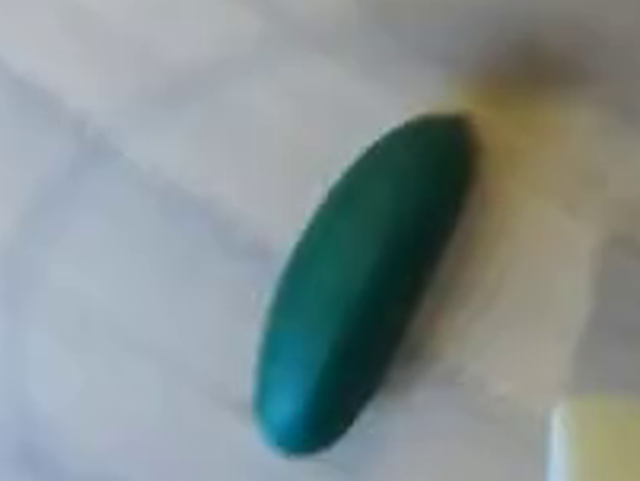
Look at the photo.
Tell me how far into the scene the green vegetable @ (364, 278) sits, measured from the camera. (in millimetres) Leave out the unit. 285
Report the depth value at the surface at (498, 428). (in millimetres) Leave out the unit. 306
is the surface at (632, 176) further away than 570 millimetres from cam
(Y/N) N
What's the distance to the surface at (310, 55) from the camera position in millimetres? Leave out the unit. 323
need distance the surface at (310, 55) to the green vegetable @ (364, 278)
(in millimetres) Leave out the unit. 72
Distance of the surface at (625, 253) relative to the surface at (11, 20) in millimetres? Leave out the unit. 184
Does the gap between the lens and the surface at (262, 425) exceed 200 millimetres? (Y/N) Y
Is the surface at (625, 253) more distant from the camera than 200 millimetres? (Y/N) Y
